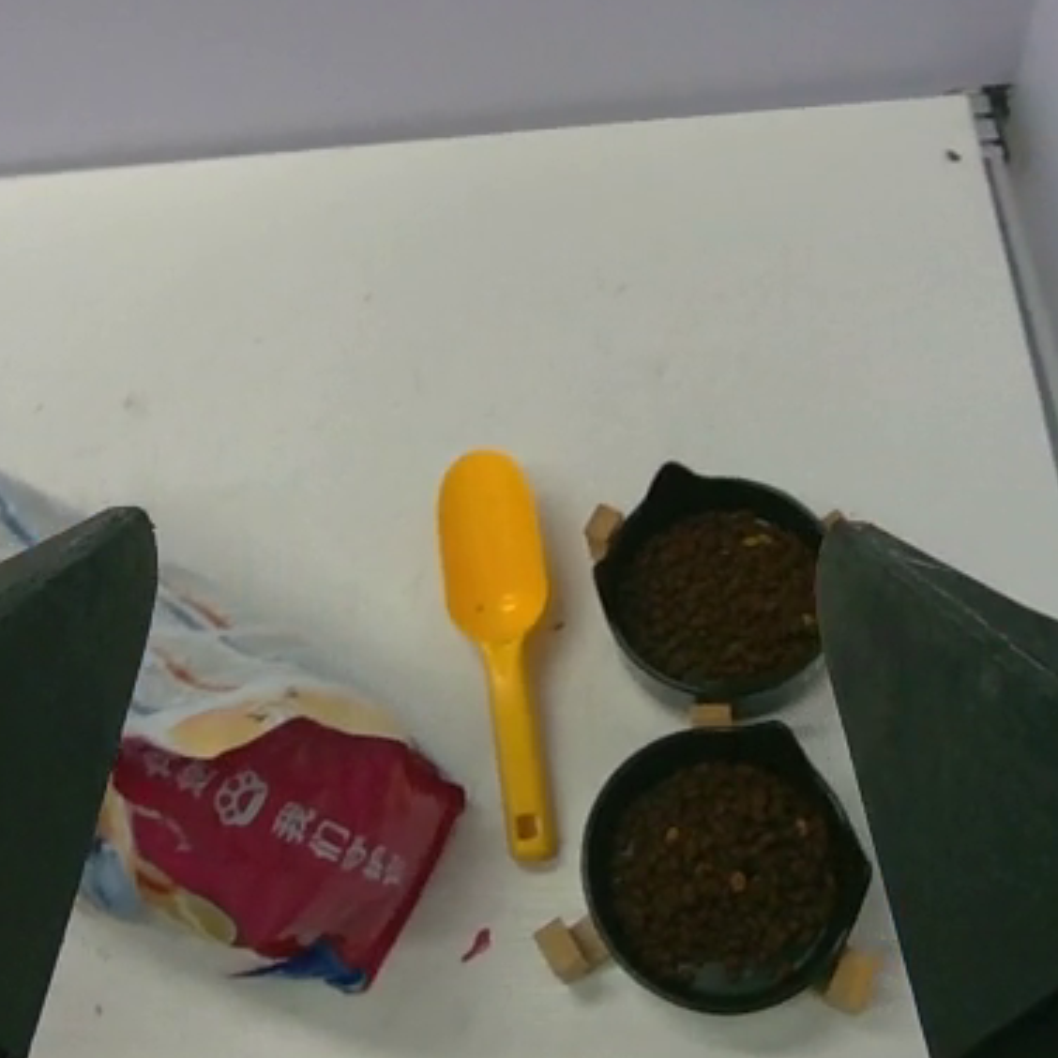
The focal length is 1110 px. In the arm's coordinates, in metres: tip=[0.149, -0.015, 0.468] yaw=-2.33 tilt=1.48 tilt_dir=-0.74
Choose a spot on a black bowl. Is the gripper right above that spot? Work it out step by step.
Black bowl: pixel (752, 744)
Going straight down, the gripper lands at: (668, 978)
Gap right in the image ≈ 0.049 m
Gap up in the image ≈ 0.100 m
Image right, in the arm's axes = (cos(yaw), sin(yaw)) = (cos(-2.33), sin(-2.33)) = (-0.688, -0.725)
Image up, in the arm's axes = (-sin(yaw), cos(yaw)) = (0.725, -0.688)
Move = gap right · image right + gap up · image up = 0.049 · (-0.688, -0.725) + 0.100 · (0.725, -0.688) = (0.039, -0.104) m
New position = tip + move = (0.149, -0.015) + (0.039, -0.104) = (0.188, -0.119) m
Length of the move = √(0.039² + (-0.104)²) = 0.111 m
Lined up (within 0.02 m)? 0.111 ≥ 0.02, so no
